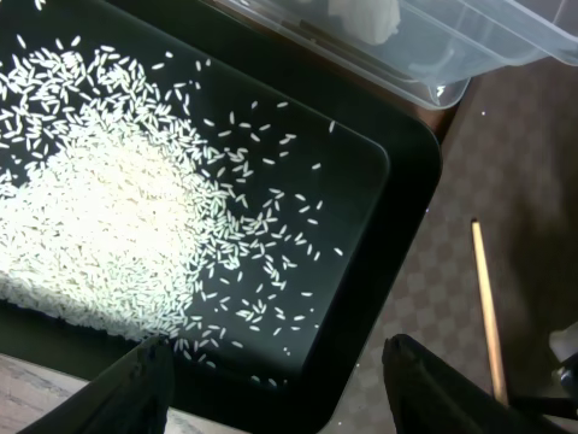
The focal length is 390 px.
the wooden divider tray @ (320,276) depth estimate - Wooden divider tray not visible.
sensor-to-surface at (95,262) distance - 213 mm.
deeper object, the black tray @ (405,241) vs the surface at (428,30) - The black tray @ (405,241).
